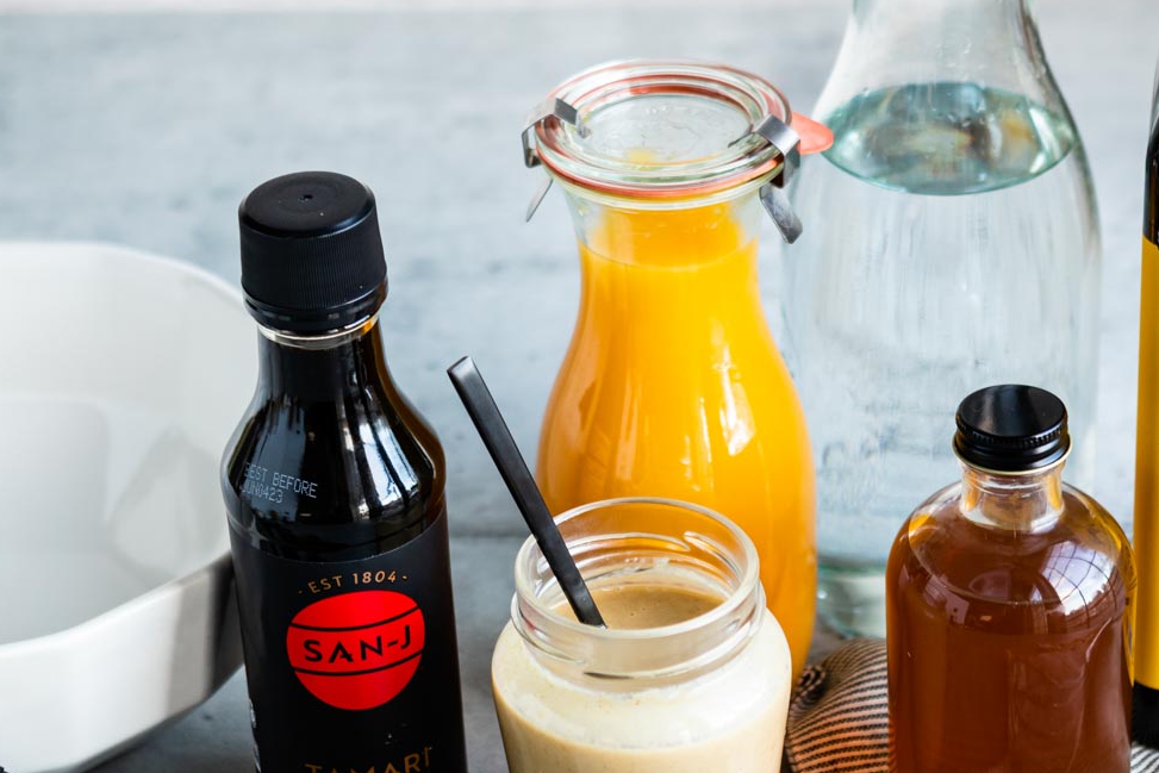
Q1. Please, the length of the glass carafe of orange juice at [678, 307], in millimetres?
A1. Approximately 173 mm.

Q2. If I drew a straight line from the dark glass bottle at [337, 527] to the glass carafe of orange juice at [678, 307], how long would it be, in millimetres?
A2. Approximately 117 mm.

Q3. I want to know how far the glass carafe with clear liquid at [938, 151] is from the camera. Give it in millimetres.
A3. Approximately 994 mm.

